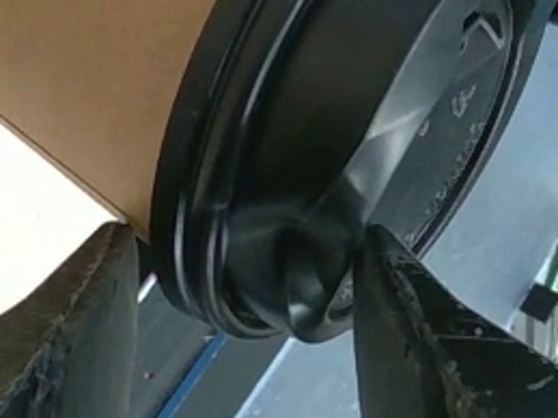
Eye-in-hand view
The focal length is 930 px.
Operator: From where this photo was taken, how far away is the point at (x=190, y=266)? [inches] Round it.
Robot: Approx. 5 in.
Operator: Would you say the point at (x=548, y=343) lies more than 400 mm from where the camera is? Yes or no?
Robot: Yes.
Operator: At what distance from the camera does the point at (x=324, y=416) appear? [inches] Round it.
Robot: Approx. 20 in.
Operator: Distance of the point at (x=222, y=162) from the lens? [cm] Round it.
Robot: Approx. 12 cm.
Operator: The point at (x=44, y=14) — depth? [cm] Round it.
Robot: Approx. 14 cm.
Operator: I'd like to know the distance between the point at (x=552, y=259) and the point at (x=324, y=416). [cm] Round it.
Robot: Approx. 43 cm.
